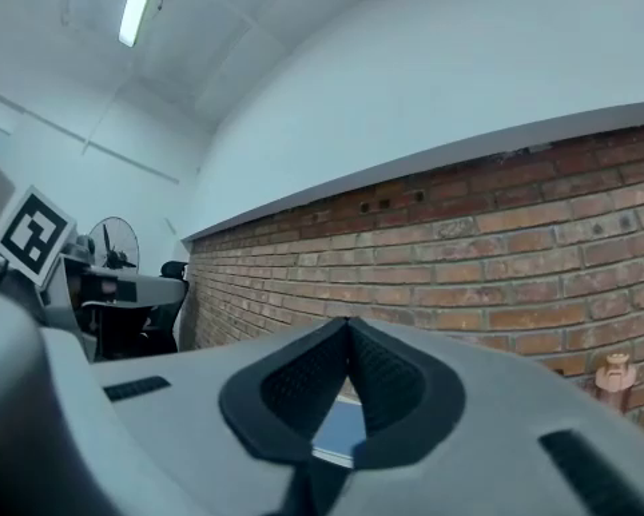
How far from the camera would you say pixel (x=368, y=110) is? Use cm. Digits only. 53.9
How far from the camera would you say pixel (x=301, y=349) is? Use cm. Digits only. 8.7
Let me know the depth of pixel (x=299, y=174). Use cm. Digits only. 72.4
